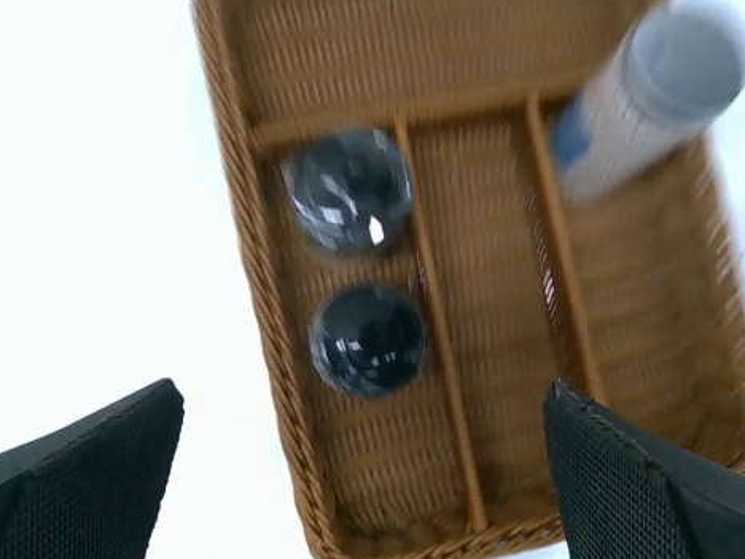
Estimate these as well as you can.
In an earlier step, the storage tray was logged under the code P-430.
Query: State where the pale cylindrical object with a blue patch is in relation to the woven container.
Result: It is in the right-hand section of the woven container.
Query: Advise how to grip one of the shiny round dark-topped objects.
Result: Gently, from opposite sides
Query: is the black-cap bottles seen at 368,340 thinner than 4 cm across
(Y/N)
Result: N
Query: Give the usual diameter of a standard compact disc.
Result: About 12 centimetres
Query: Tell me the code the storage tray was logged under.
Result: The storage tray was logged under the code P-430.
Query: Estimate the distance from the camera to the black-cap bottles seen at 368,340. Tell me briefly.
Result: Maybe 30.4 cm.
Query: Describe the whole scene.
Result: A brown woven tray with dividers sits on a bright white surface. Two shiny, dark round-topped objects share one section, and a pale cylinder with a blue patch stands in another. Two dark gripper fingers show at the bottom corners of the view.
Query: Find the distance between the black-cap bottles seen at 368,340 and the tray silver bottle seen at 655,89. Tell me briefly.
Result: Around 17.7 cm.
